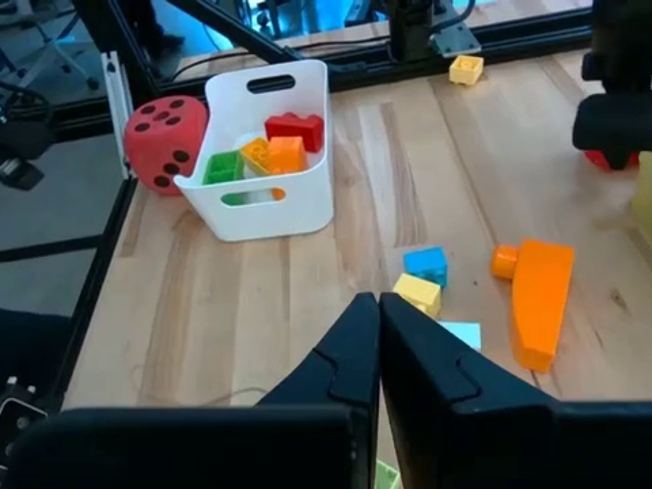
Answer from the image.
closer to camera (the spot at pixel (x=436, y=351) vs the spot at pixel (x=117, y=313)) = the spot at pixel (x=436, y=351)
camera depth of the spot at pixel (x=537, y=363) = 30 cm
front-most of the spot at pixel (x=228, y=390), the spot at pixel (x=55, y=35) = the spot at pixel (x=228, y=390)
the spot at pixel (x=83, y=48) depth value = 296 cm
